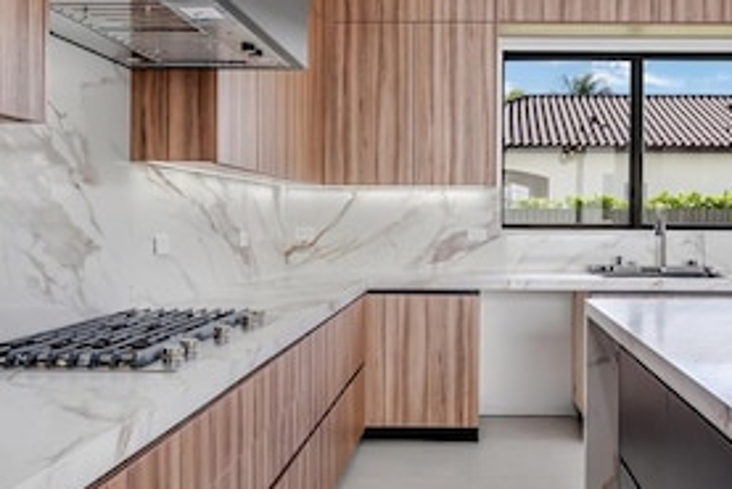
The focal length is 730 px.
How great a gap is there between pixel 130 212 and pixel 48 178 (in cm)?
47

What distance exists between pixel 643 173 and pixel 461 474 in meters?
2.28

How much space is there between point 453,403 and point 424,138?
1.49m

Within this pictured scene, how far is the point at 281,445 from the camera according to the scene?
224 centimetres

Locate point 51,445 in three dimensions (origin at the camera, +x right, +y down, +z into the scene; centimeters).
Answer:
(-43, 28, 110)

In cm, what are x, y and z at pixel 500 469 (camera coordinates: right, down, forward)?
(68, 110, 350)

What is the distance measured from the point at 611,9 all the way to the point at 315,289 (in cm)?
229

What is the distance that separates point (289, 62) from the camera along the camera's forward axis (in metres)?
2.40

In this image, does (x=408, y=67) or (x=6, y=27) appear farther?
(x=408, y=67)

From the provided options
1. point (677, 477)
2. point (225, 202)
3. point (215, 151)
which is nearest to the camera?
point (677, 477)

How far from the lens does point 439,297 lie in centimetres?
392

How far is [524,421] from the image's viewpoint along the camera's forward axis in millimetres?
4344

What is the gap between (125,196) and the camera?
256cm

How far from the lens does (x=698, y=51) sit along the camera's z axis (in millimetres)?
4397

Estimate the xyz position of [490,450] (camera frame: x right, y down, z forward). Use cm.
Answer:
(68, 109, 381)

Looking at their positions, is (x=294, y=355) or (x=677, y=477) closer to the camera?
(x=677, y=477)

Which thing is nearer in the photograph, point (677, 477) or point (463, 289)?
point (677, 477)

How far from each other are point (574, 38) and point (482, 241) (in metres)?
1.42

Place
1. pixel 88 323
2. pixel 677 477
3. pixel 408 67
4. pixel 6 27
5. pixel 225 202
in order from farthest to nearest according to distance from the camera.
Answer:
1. pixel 408 67
2. pixel 225 202
3. pixel 88 323
4. pixel 677 477
5. pixel 6 27

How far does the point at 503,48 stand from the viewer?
4.60 meters

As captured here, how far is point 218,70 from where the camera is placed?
102 inches

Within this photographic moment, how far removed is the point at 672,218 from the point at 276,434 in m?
3.21

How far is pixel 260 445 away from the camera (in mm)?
2005
